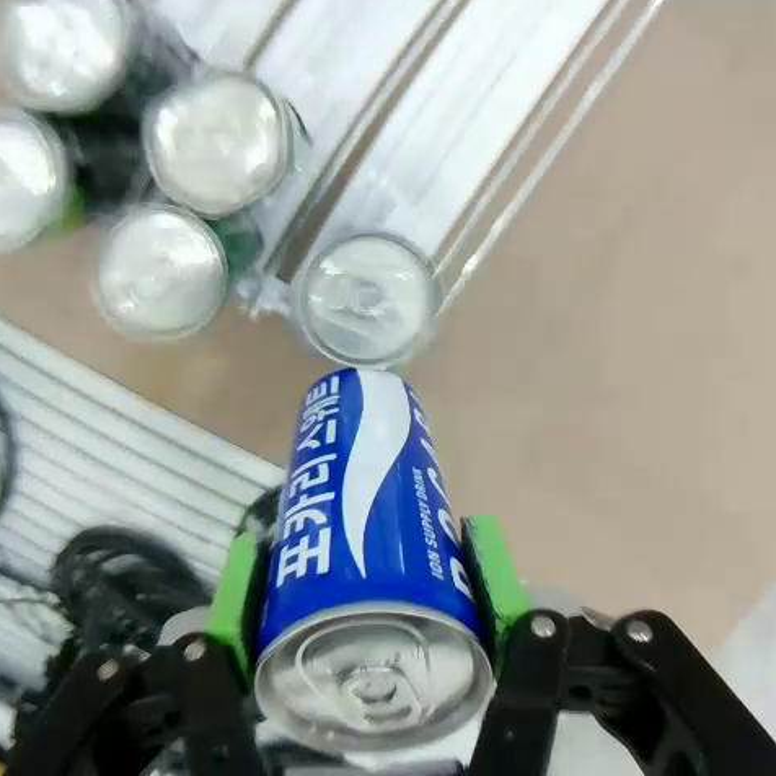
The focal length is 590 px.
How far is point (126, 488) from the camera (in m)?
0.55
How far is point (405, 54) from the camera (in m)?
0.29
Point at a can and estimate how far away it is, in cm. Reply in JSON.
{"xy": [370, 662], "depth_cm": 10.7}
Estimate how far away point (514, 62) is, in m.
0.30
